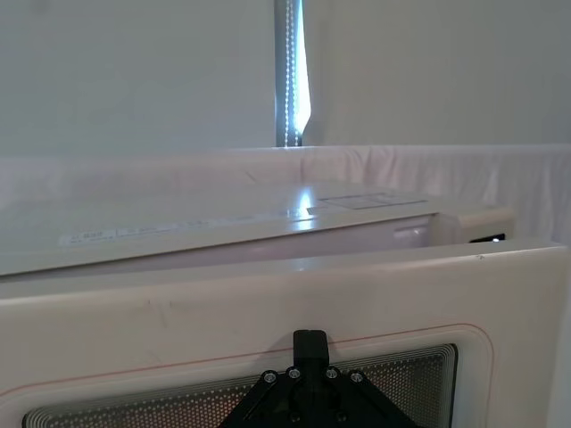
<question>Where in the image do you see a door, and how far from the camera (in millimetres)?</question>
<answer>(268, 299), 170 mm</answer>
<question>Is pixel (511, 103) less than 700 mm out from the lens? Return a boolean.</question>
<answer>false</answer>
